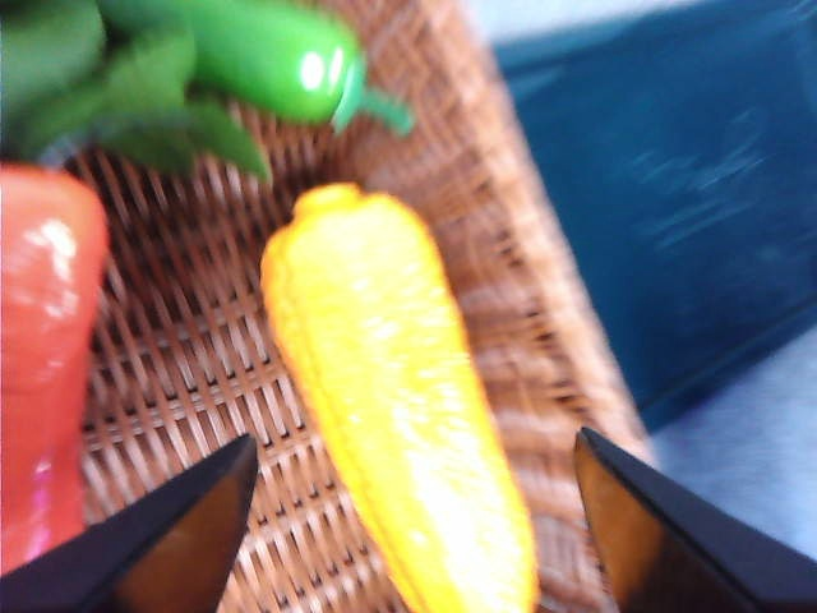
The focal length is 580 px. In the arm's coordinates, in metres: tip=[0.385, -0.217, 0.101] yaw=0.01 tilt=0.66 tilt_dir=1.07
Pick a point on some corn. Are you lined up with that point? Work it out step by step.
Corn: pixel (395, 436)
Spot straight below the gripper: (389, 443)
Gap right in the image ≈ 0.001 m
Gap up in the image ≈ 0.002 m
Image right, in the arm's axes = (cos(yaw), sin(yaw)) = (cos(0.01), sin(0.01)) = (1.000, 0.010)
Image up, in the arm's axes = (-sin(yaw), cos(yaw)) = (-0.010, 1.000)
Move = gap right × image right + gap up × image up = 0.001 × (1.000, 0.010) + 0.002 × (-0.010, 1.000) = (0.001, 0.002) m
Goal = tip + move = (0.385, -0.217) + (0.001, 0.002) = (0.386, -0.215) m
Length of the move = √(0.001² + 0.002²) = 0.002 m
Lined up (within 0.02 m)? 0.002 < 0.02, so yes
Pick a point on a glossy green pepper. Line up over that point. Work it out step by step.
Glossy green pepper: pixel (262, 51)
Spot straight below the gripper: (389, 443)
Gap right in the image ≈ -0.036 m
Gap up in the image ≈ 0.100 m
Image right, in the arm's axes = (cos(yaw), sin(yaw)) = (cos(0.01), sin(0.01)) = (1.000, 0.010)
Image up, in the arm's axes = (-sin(yaw), cos(yaw)) = (-0.010, 1.000)
Move = gap right × image right + gap up × image up = -0.036 × (1.000, 0.010) + 0.100 × (-0.010, 1.000) = (-0.037, 0.100) m
Goal = tip + move = (0.385, -0.217) + (-0.037, 0.100) = (0.348, -0.117) m
Length of the move = √((-0.037)² + 0.100²) = 0.107 m
Lined up already (within 0.02 m)? 0.107 ≥ 0.02, so no
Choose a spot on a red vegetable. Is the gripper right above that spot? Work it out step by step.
Red vegetable: pixel (38, 358)
Spot straight below the gripper: (389, 443)
Gap right in the image ≈ -0.079 m
Gap up in the image ≈ 0.019 m
Image right, in the arm's axes = (cos(yaw), sin(yaw)) = (cos(0.01), sin(0.01)) = (1.000, 0.010)
Image up, in the arm's axes = (-sin(yaw), cos(yaw)) = (-0.010, 1.000)
Move = gap right × image right + gap up × image up = -0.079 × (1.000, 0.010) + 0.019 × (-0.010, 1.000) = (-0.079, 0.018) m
Goal = tip + move = (0.385, -0.217) + (-0.079, 0.018) = (0.306, -0.199) m
Length of the move = √((-0.079)² + 0.018²) = 0.081 m
Lined up (within 0.02 m)? 0.081 ≥ 0.02, so no
